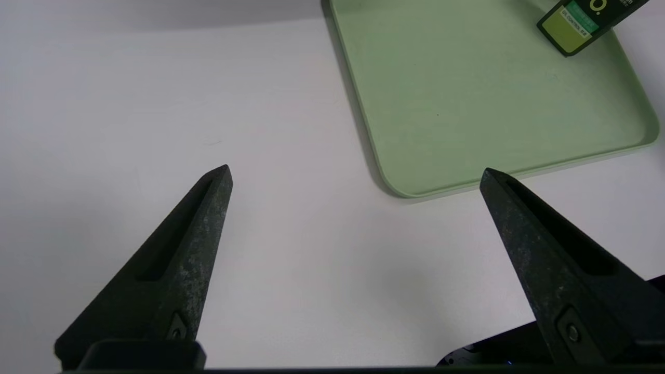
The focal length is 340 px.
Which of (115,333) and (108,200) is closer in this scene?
(115,333)

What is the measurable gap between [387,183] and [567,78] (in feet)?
0.959

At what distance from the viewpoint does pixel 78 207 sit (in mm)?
275

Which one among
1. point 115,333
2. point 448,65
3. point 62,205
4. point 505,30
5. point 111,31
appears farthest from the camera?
point 505,30

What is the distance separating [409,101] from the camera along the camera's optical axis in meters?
0.363

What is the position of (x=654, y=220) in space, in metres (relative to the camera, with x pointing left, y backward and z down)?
(-0.372, -0.383, 0.036)

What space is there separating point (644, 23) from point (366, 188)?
508mm

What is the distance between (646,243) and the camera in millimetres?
372

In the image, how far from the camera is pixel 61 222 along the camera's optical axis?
26.9 centimetres

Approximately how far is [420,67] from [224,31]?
8.51 inches

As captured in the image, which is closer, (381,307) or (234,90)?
(381,307)

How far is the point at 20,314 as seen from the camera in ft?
0.812

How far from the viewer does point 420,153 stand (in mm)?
348

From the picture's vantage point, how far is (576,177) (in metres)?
0.380

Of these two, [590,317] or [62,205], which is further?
[62,205]

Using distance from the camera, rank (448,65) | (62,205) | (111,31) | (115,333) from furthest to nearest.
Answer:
(448,65), (111,31), (62,205), (115,333)

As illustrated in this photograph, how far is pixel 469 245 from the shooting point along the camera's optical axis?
1.088ft

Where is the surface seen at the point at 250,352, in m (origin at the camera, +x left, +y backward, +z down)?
(0.066, -0.269, 0.132)

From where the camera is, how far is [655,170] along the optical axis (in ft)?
1.328

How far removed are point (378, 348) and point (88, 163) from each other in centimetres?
29.7

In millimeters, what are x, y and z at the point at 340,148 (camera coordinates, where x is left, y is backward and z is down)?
(-9, -335, -40)

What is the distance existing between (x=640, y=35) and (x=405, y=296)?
0.515m

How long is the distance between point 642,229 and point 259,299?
16.82 inches
